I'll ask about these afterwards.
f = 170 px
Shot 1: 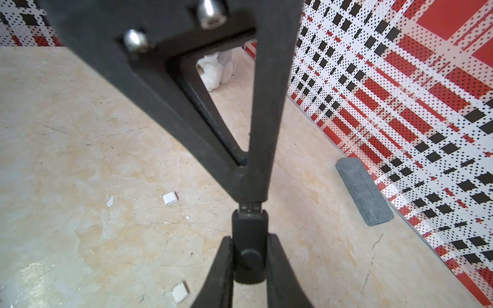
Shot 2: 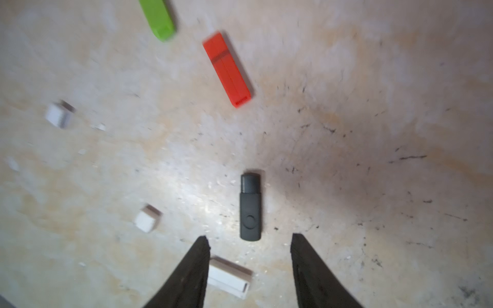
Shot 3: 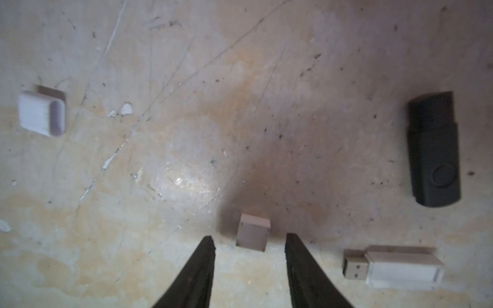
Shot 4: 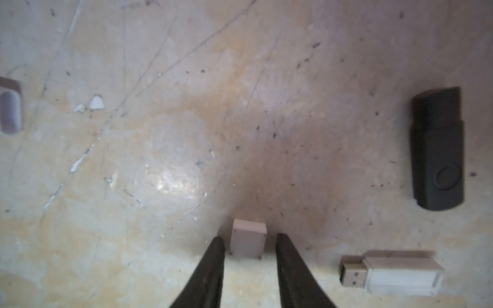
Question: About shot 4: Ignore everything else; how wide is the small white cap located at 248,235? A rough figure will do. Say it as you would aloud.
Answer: two centimetres

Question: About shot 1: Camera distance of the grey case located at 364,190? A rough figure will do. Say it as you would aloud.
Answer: forty-two centimetres

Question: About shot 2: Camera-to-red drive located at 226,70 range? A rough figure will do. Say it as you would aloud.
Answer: fourteen centimetres

